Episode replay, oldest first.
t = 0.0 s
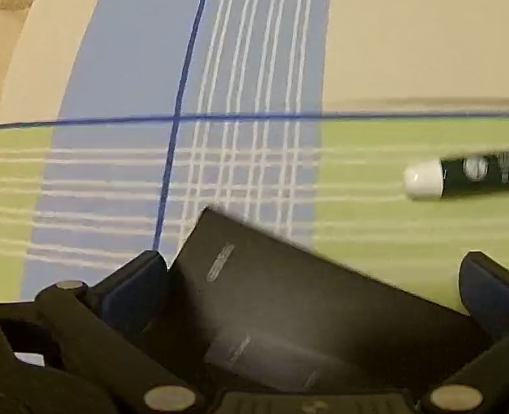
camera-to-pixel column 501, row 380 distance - 6.4 centimetres
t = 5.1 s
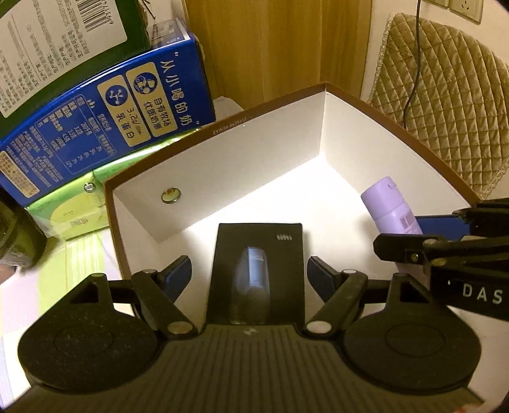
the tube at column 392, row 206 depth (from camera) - 14.2 centimetres
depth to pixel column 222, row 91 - 44.2 centimetres
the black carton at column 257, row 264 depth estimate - 19.6 centimetres
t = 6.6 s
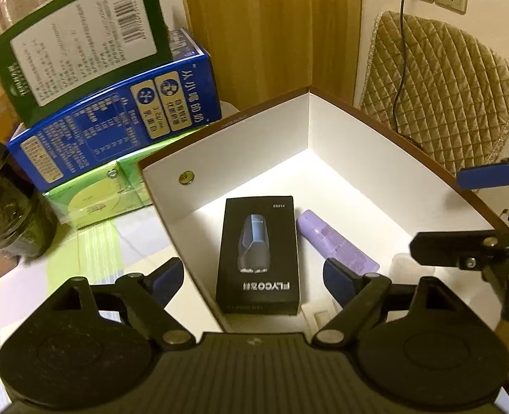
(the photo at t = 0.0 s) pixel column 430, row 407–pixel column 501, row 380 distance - 1.3 centimetres
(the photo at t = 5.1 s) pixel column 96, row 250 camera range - 27.3 centimetres
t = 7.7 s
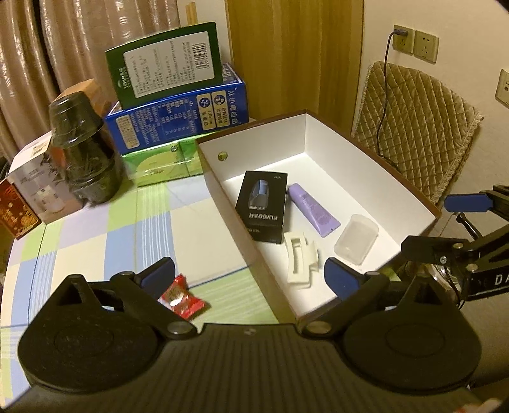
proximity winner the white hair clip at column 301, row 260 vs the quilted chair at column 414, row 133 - The white hair clip
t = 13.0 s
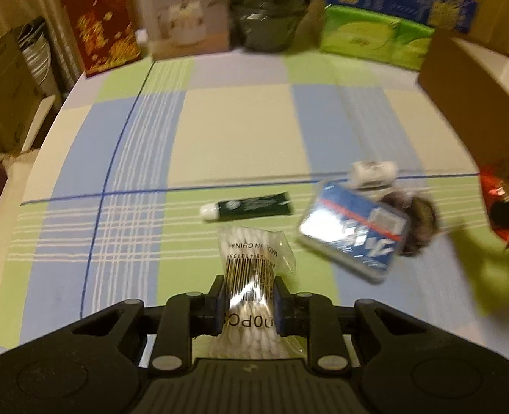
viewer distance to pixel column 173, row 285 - 22.3 centimetres
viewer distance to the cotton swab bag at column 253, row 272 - 14.2 centimetres
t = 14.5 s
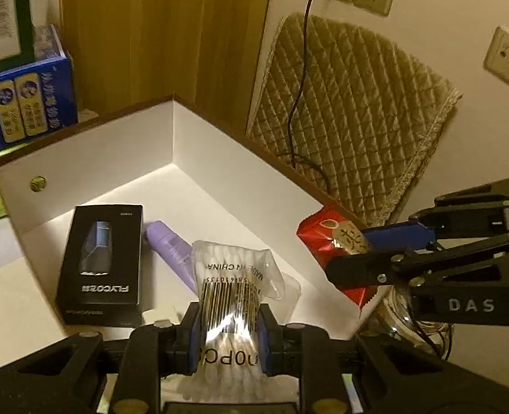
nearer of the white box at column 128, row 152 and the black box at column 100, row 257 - The black box
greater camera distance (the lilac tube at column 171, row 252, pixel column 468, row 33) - Pixel column 468, row 33
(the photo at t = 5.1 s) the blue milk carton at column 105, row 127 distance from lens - 18.8 centimetres
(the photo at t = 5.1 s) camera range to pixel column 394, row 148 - 19.3 centimetres
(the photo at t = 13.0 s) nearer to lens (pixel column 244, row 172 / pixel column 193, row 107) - Pixel column 244, row 172
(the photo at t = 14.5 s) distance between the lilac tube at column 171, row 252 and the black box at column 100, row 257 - 8.0 centimetres
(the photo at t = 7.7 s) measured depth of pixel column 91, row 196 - 45.3 centimetres
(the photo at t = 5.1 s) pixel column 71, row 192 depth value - 22.1 centimetres
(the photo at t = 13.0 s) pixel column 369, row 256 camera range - 20.6 centimetres
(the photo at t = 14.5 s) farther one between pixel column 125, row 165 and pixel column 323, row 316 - Pixel column 125, row 165
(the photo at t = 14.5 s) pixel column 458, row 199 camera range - 19.6 centimetres
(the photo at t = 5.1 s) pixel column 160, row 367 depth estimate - 4.3 centimetres
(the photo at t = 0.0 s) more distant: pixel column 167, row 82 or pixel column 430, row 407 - Pixel column 167, row 82
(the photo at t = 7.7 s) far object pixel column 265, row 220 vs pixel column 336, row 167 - Pixel column 336, row 167
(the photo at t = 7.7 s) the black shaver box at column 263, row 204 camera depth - 38.4 centimetres
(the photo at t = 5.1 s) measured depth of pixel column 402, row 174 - 19.9 centimetres
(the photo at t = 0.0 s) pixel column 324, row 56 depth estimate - 23.0 centimetres
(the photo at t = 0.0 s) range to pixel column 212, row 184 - 22.5 centimetres
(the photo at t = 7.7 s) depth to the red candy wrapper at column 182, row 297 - 30.4 centimetres
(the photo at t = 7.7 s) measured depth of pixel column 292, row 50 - 60.5 centimetres
